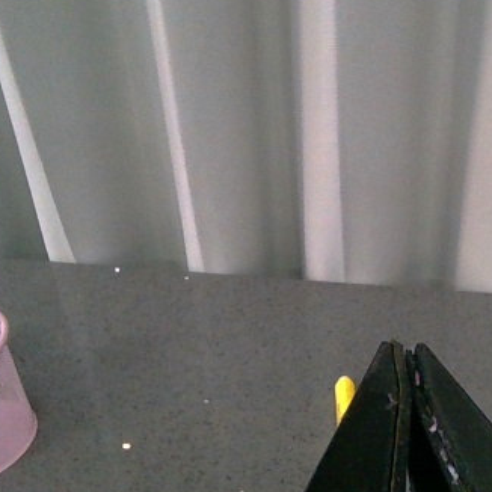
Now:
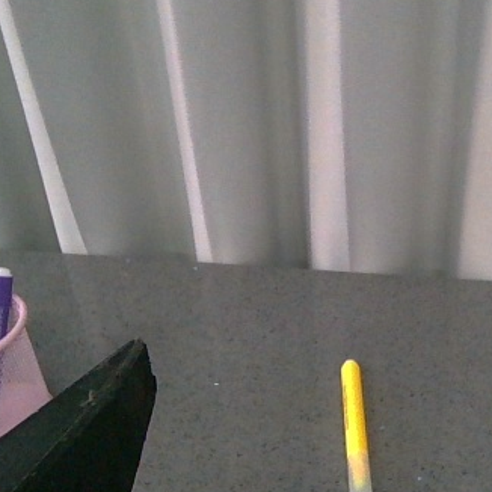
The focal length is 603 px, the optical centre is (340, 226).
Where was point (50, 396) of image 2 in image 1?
[33, 412]
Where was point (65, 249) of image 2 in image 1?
[53, 257]
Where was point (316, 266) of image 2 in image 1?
[310, 276]
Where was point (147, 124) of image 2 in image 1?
[137, 130]
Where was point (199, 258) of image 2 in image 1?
[191, 268]
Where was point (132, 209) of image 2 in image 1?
[121, 216]
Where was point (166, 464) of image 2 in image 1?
[153, 487]
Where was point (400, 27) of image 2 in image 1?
[398, 33]
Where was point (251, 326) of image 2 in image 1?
[242, 340]
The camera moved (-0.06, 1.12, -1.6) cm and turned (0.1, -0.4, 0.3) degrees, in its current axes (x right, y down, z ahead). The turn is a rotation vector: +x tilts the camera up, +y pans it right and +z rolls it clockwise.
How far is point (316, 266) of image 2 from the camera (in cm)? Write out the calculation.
Same point in image 1: (310, 276)
Lens distortion: small
Corrected for the turn = (310, 276) rotated by (-0.1, 0.4, -0.3) degrees = (314, 277)
Disparity in y = 277 - 266 = 11 px
Pixels from centre = 277 - 226 = 51 px
Depth = (focal length · move down - pixels from centre · move ahead) / disparity = (603 · 1.12 - 51 · (-1.6)) / 11 = (675.36 - (-81.6)) / 11 = 756.96 / 11 = 68.8 cm
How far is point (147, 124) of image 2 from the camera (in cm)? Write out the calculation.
Same point in image 1: (137, 130)
Lens distortion: small
Corrected for the turn = (137, 130) rotated by (-0.1, 0.4, -0.3) degrees = (141, 132)
Disparity in y = 132 - 124 = 8 px, too small to triangulate
Estimated depth ≈ 65.7 cm
